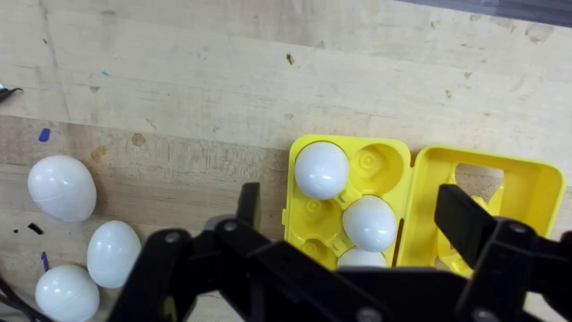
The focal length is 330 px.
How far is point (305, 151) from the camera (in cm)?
26.4
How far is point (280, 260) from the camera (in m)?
0.090
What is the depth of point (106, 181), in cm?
30.9
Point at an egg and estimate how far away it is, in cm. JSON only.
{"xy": [321, 170], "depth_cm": 25.2}
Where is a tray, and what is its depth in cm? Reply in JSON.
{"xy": [380, 172], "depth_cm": 30.3}
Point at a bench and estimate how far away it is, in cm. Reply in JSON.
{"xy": [187, 67], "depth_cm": 27.9}
